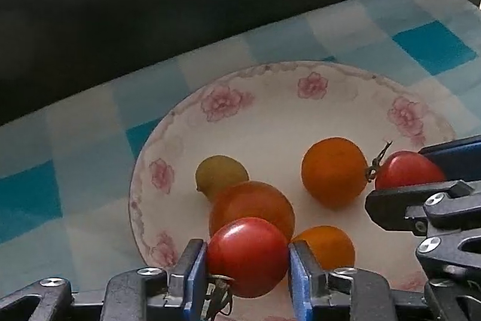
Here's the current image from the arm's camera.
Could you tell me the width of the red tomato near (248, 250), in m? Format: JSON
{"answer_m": 0.025}
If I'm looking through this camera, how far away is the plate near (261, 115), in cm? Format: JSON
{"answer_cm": 27.7}
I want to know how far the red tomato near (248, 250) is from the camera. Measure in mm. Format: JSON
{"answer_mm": 134}
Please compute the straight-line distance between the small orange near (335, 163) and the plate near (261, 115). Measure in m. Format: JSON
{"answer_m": 0.071}
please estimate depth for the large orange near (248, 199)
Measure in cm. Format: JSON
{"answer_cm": 19.8}
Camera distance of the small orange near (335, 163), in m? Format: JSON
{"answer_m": 0.222}
